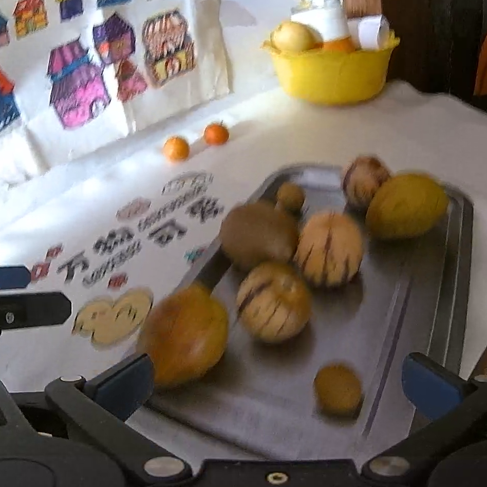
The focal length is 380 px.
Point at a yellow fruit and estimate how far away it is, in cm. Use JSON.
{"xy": [408, 203], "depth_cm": 27.8}
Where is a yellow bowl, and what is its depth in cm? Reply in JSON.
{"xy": [320, 77], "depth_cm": 48.1}
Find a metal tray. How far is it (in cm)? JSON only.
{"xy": [406, 302], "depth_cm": 25.8}
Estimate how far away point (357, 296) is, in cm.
26.8
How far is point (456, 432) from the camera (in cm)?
6.3
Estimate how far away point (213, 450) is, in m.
0.196
